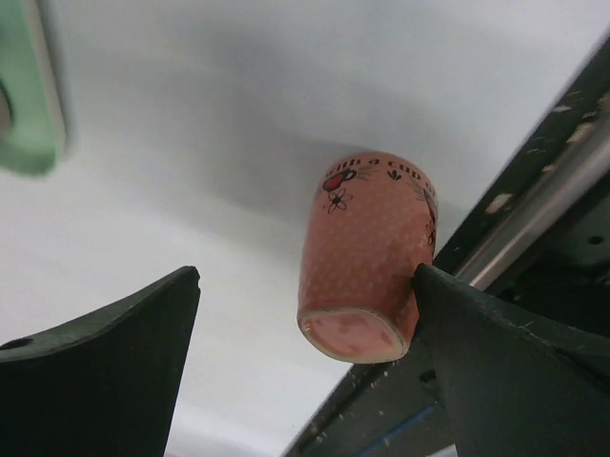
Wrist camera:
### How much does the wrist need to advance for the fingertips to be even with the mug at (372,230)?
Approximately 1.7 centimeters

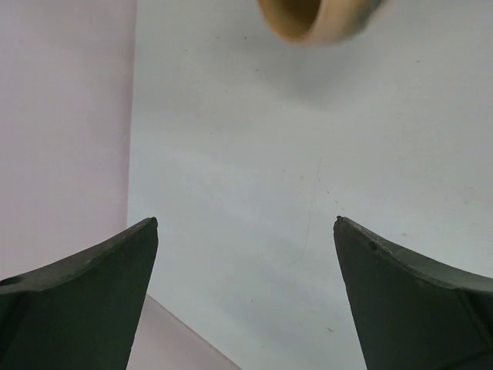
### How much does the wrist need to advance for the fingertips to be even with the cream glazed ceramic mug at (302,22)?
Approximately 17.1 centimeters

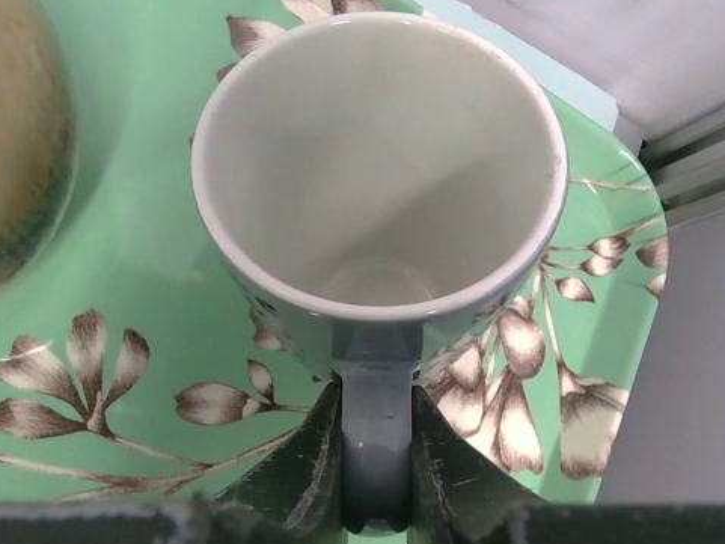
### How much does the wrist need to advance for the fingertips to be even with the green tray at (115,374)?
Approximately 1.6 centimeters

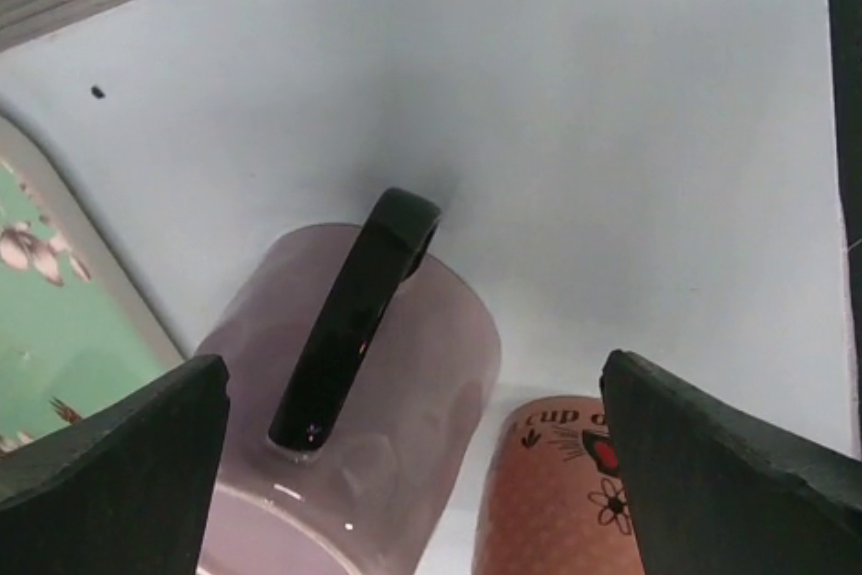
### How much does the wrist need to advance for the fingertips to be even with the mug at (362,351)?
Approximately 1.0 centimeters

